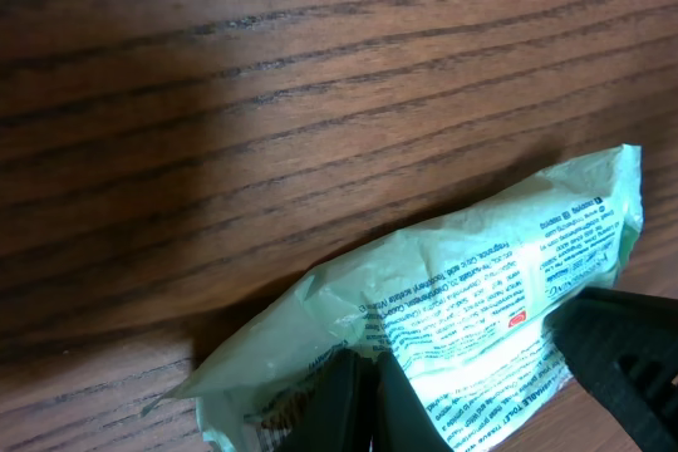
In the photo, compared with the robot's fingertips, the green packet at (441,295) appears higher.
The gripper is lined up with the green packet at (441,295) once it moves 0.7 in right and 0.7 in up.
